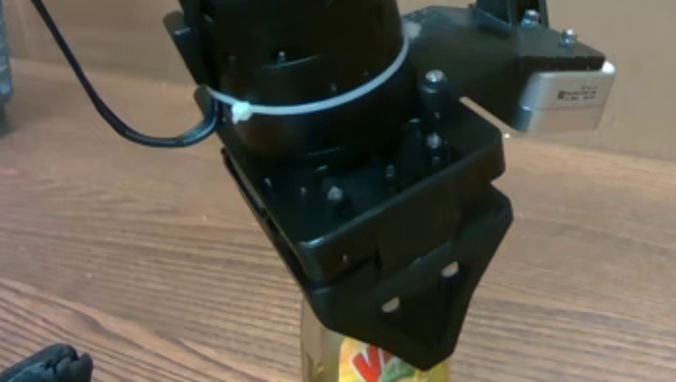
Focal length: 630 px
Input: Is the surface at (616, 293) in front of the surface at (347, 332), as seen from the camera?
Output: No.
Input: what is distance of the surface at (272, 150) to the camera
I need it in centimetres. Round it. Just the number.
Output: 18
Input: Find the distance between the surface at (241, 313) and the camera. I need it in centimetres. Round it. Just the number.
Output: 42
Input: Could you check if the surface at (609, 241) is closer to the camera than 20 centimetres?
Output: No.
